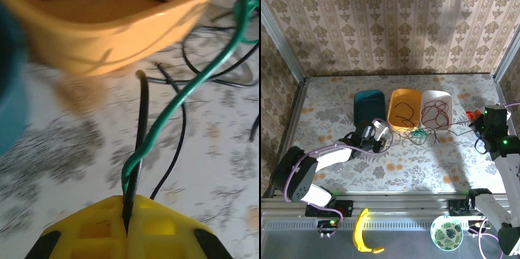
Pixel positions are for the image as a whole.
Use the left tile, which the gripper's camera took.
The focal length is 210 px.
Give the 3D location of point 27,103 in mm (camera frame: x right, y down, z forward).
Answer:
(-64, -16, 129)

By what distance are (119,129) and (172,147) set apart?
0.142 feet

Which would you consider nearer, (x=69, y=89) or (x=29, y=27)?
(x=29, y=27)

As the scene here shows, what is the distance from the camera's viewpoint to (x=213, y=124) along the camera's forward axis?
0.570ft

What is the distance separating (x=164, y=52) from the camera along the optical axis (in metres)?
0.189

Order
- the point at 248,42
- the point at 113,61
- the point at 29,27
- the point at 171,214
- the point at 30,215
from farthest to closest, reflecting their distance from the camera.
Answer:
the point at 248,42
the point at 113,61
the point at 30,215
the point at 29,27
the point at 171,214

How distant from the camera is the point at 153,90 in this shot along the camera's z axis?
0.174m

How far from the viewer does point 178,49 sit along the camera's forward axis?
0.192 meters

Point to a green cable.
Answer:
[175, 103]

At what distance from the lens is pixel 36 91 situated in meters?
0.158

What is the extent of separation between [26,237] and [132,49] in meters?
0.142

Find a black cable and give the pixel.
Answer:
[142, 124]

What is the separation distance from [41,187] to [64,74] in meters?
0.087

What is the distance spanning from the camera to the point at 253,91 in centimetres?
19.1

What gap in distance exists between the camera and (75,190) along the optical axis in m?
0.140

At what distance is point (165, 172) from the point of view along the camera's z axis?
0.507ft

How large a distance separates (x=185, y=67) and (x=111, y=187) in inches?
4.75

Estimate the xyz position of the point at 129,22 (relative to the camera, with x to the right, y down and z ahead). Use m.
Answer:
(0.000, -0.056, 0.111)

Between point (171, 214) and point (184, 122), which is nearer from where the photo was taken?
point (171, 214)
